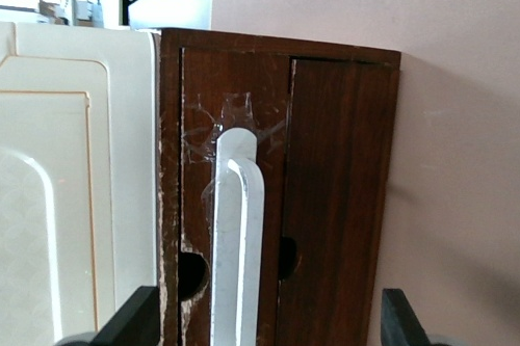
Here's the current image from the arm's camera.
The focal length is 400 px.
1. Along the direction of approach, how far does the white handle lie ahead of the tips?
About 126 mm.
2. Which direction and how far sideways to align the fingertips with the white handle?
31 mm to the left.
